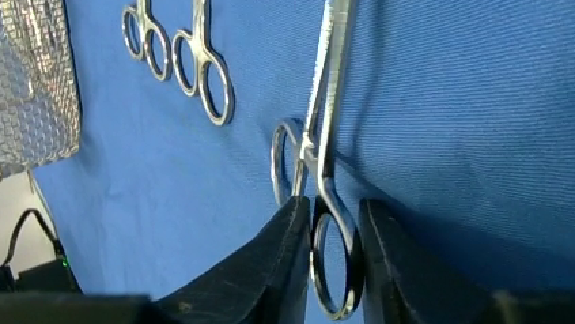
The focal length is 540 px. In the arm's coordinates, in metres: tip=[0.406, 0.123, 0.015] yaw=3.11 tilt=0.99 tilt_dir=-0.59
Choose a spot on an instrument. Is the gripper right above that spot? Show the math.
Instrument: at (310, 142)
Where the gripper would land: (326, 200)
Error right in the image: about -0.008 m
Error up in the image: about 0.015 m
Image right, in the arm's axes = (cos(yaw), sin(yaw)) = (cos(3.11), sin(3.11)) = (-1.000, 0.032)
Image up, in the arm's axes = (-sin(yaw), cos(yaw)) = (-0.032, -1.000)
Move = error right * image right + error up * image up = -0.008 * (-1.000, 0.032) + 0.015 * (-0.032, -1.000) = (0.008, -0.015) m
Target = tip + move = (0.406, 0.123) + (0.008, -0.015) = (0.414, 0.108) m
Distance to move = sqrt(0.008^2 + (-0.015)^2) = 0.017 m
Lined up (within 0.02 m)? 0.017 < 0.02, so yes
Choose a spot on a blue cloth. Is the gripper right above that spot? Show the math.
Blue cloth: at (559, 104)
Where the gripper would land: (326, 200)
Error right in the image: about 0.058 m
Error up in the image: about 0.045 m
Image right, in the arm's axes = (cos(yaw), sin(yaw)) = (cos(3.11), sin(3.11)) = (-1.000, 0.032)
Image up, in the arm's axes = (-sin(yaw), cos(yaw)) = (-0.032, -1.000)
Move = error right * image right + error up * image up = 0.058 * (-1.000, 0.032) + 0.045 * (-0.032, -1.000) = (-0.059, -0.043) m
Target = tip + move = (0.406, 0.123) + (-0.059, -0.043) = (0.347, 0.080) m
Distance to move = sqrt((-0.059)^2 + (-0.043)^2) = 0.073 m
Lined up (within 0.02 m)? 0.073 >= 0.02, so no
